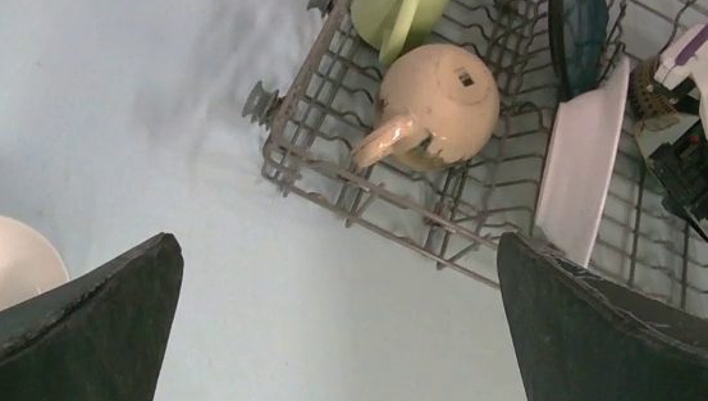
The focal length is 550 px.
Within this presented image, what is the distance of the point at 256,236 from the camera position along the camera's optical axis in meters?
0.44

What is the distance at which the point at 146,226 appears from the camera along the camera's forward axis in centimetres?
41.6

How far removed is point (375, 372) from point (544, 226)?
0.553 feet

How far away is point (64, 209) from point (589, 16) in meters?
0.50

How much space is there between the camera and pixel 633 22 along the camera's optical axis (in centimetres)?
67.7

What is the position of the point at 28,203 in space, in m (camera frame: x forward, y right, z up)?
(0.398, -0.239, -0.002)

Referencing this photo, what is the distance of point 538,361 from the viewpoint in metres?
0.12

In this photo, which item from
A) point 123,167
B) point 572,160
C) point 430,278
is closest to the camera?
point 572,160

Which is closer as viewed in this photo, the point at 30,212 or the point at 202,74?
the point at 30,212

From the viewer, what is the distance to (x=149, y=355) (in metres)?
0.12

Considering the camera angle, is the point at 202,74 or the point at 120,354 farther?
the point at 202,74

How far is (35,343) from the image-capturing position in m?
0.08

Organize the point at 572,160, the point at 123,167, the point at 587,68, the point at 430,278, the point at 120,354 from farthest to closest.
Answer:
1. the point at 587,68
2. the point at 430,278
3. the point at 123,167
4. the point at 572,160
5. the point at 120,354

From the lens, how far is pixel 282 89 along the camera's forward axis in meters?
0.49

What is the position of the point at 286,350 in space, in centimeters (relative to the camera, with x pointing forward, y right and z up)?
(41.5, -5.1, -11.2)

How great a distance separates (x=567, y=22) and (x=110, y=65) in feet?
1.28

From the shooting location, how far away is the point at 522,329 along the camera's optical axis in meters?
0.13

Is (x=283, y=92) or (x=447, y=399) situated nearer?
(x=447, y=399)

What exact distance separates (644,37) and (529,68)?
19.4 cm

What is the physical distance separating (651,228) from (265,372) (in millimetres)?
408

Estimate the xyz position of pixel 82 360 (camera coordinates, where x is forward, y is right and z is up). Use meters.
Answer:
(0.094, -0.047, -0.027)

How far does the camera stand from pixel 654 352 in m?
0.08

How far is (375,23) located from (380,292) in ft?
0.77
